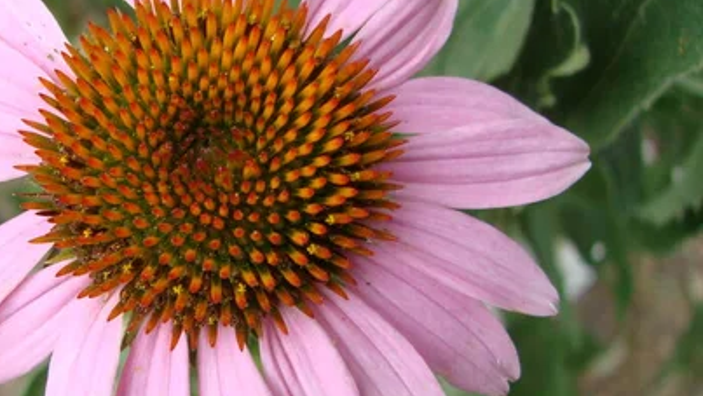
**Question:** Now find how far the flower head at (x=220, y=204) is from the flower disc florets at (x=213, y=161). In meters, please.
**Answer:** 0.005 m

